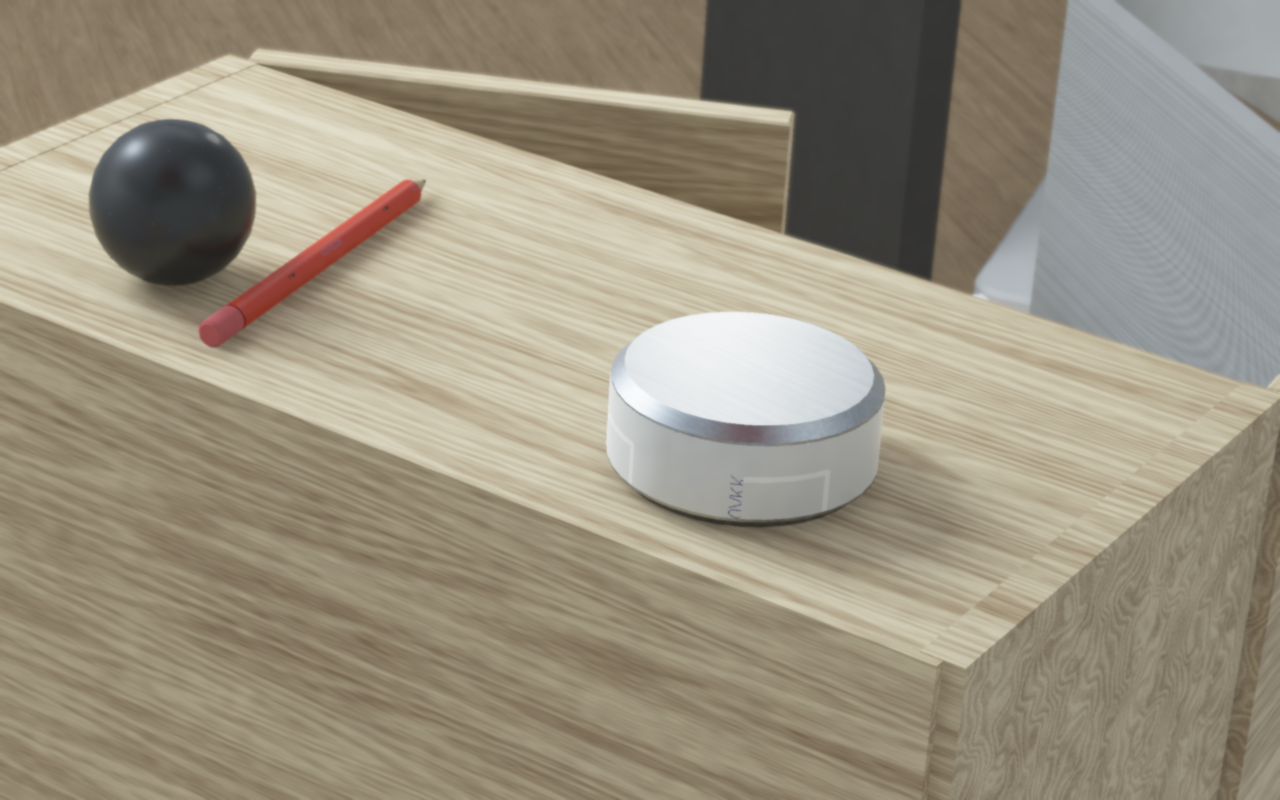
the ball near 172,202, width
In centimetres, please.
5.6 cm

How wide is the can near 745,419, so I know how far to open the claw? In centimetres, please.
8.3 cm

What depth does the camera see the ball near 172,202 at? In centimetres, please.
104.2 cm

